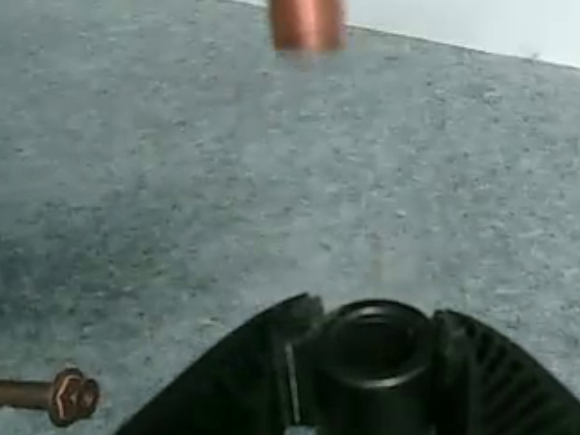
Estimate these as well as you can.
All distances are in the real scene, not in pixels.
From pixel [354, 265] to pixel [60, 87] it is 27 cm.
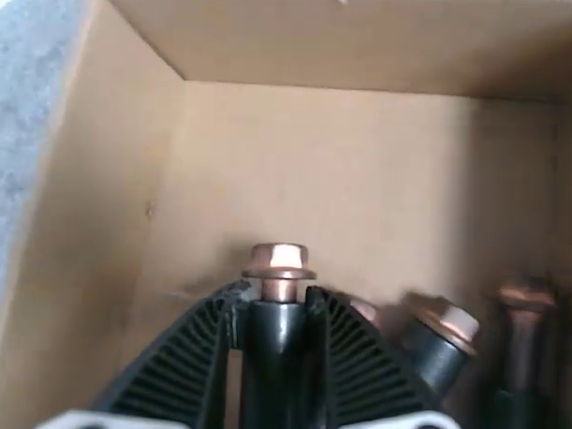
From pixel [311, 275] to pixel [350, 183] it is 5 cm.
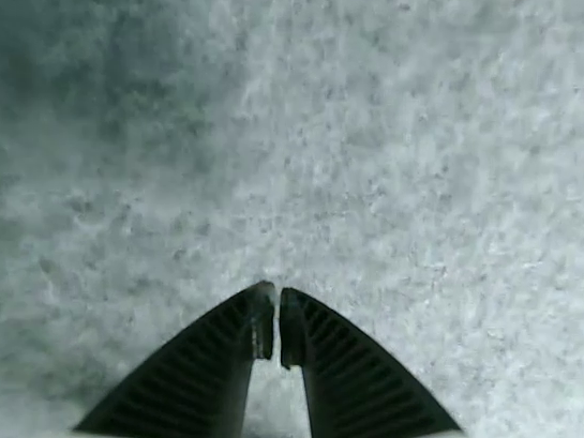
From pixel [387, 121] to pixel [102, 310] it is 12 cm.
